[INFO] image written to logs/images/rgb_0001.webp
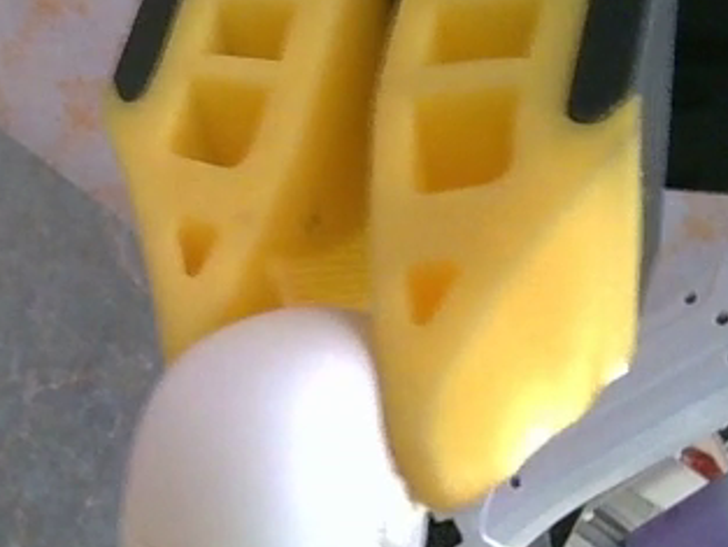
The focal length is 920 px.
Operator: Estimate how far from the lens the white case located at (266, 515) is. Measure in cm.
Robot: about 6.9 cm
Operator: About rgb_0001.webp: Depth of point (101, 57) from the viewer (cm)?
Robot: about 69.6 cm
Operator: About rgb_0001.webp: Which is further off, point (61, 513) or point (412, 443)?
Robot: point (61, 513)
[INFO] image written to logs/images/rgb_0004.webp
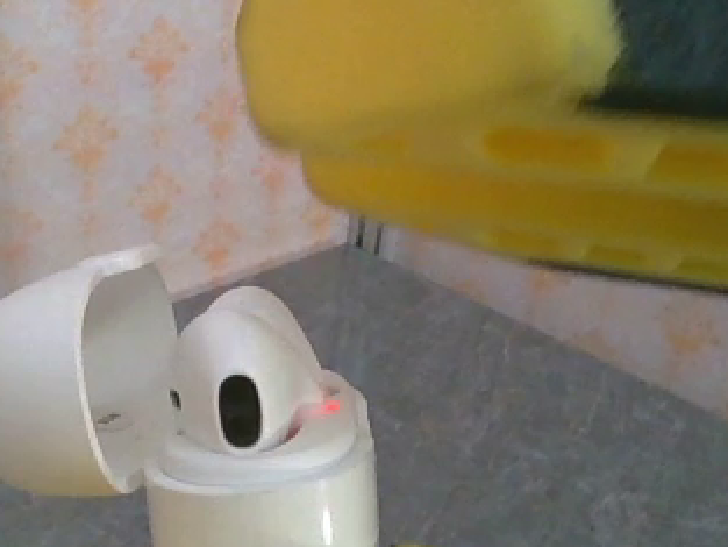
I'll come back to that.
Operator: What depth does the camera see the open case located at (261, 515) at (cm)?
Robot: about 7.2 cm
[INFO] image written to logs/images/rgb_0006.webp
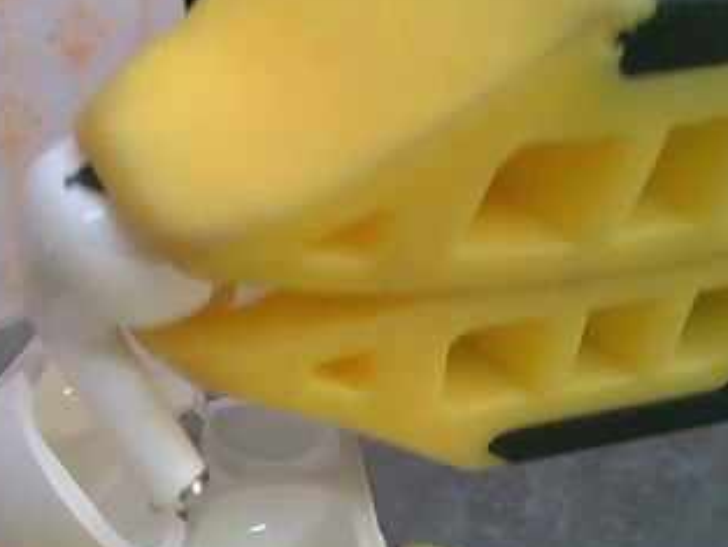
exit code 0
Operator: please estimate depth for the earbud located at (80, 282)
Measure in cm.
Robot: about 6.2 cm
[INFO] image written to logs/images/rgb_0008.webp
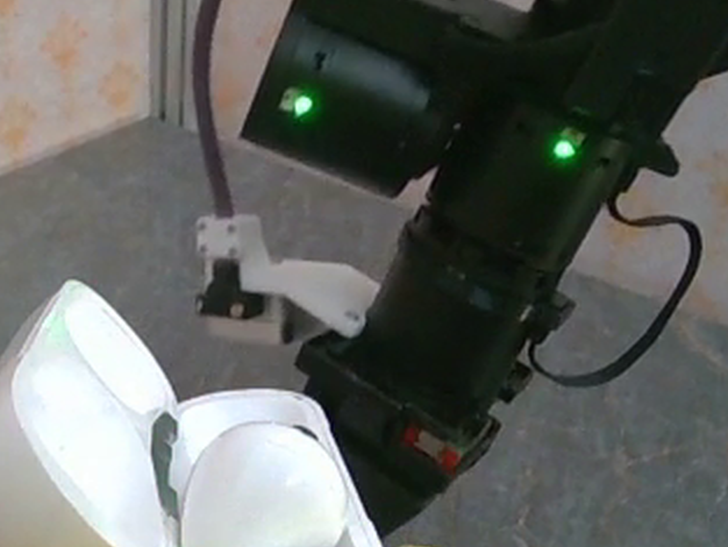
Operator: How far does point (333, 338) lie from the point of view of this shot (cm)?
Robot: about 33.6 cm
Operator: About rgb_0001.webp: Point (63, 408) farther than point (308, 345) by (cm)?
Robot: about 45.3 cm
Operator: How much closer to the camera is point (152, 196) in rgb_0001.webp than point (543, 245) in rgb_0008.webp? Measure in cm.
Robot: 21.5 cm
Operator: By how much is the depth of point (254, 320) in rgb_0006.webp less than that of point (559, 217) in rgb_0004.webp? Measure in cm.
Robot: 3.9 cm
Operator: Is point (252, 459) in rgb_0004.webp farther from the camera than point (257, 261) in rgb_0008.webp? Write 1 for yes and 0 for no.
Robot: 0
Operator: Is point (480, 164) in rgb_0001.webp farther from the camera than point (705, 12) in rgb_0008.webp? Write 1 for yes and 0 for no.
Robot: 0
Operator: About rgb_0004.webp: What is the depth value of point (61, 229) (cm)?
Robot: about 70.6 cm
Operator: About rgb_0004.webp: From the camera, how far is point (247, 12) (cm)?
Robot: about 8.7 cm
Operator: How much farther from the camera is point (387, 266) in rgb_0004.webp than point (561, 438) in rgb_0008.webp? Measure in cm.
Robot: 34.6 cm
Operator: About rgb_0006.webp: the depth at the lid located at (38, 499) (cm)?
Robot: about 6.6 cm
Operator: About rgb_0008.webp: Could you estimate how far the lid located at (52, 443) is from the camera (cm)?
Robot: about 6.7 cm
